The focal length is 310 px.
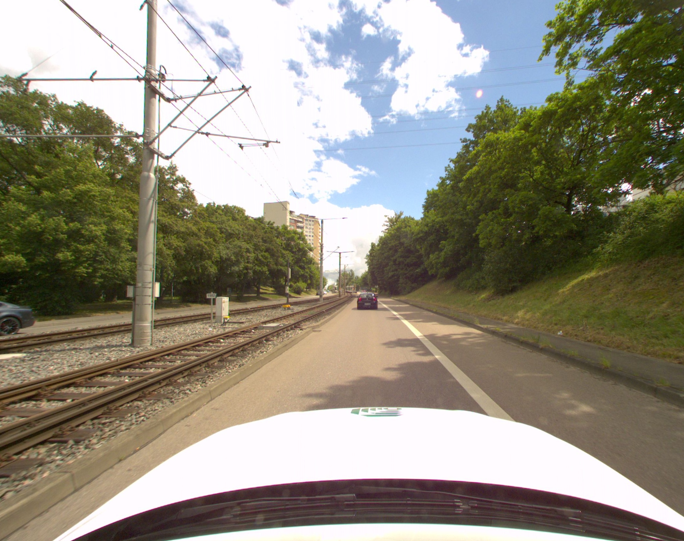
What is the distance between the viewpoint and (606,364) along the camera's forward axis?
494cm

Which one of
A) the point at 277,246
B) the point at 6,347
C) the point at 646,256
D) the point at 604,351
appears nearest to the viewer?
the point at 604,351

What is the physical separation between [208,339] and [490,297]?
1616 cm

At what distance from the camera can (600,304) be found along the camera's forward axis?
9136 millimetres

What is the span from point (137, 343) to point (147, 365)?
8.30 ft

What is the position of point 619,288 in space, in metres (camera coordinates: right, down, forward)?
(9.20, 0.56, 9.46)

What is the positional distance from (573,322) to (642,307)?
165 cm

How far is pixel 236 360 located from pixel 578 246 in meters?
16.3

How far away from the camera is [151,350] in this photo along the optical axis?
856cm

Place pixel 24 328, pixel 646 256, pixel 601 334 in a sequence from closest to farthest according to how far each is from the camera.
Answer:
1. pixel 601 334
2. pixel 646 256
3. pixel 24 328

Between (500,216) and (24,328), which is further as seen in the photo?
(500,216)

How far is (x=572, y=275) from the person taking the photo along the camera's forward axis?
13.9m

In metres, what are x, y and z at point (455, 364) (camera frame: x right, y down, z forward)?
(2.38, 1.91, 6.16)

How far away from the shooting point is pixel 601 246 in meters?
13.0

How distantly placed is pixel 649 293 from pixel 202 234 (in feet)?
96.0

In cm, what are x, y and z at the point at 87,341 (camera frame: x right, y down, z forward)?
(-766, 216, 1022)

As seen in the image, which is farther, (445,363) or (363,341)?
(363,341)

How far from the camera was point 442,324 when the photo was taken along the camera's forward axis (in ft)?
43.4

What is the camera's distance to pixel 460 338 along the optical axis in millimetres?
9399

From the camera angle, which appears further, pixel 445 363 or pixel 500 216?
pixel 500 216

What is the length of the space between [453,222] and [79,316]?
89.5 feet

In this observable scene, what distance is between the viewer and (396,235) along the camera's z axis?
6621 centimetres

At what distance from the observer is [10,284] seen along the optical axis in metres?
37.8
